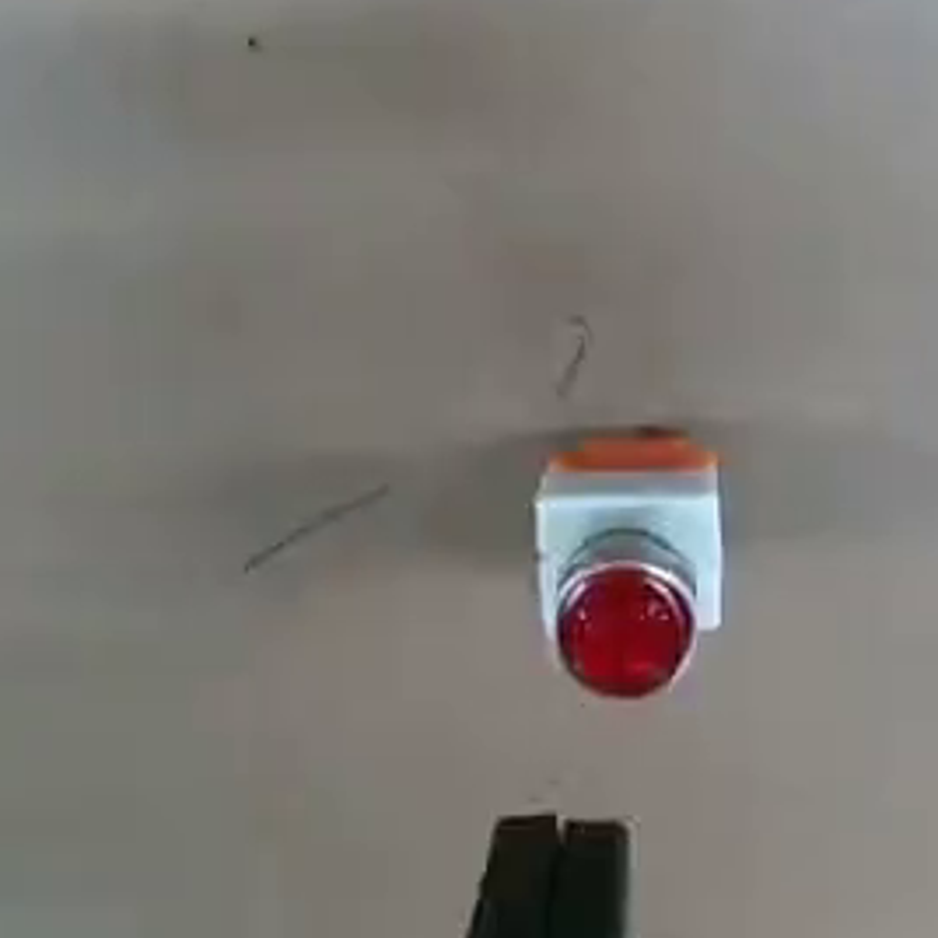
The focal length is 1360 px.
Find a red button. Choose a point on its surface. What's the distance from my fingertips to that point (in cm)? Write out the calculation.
Where the fingertips would meet: pixel (570, 876), depth ≈ 15.6 cm
Red button: pixel (621, 624), depth ≈ 24.7 cm
Forward = object depth - fingertip depth = 24.7 - 15.6 = 9.1 cm
Right of the fingertips ≈ 0.4 cm
Down from the fingertips ≈ -1.4 cm
Straight-line distance = √(forward² + right² + down²) = √(9.1² + 0.4² + (-1.4)²) = 9.2 cm
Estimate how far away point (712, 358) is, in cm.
31.4
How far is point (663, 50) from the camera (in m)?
0.294
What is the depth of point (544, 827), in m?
0.146
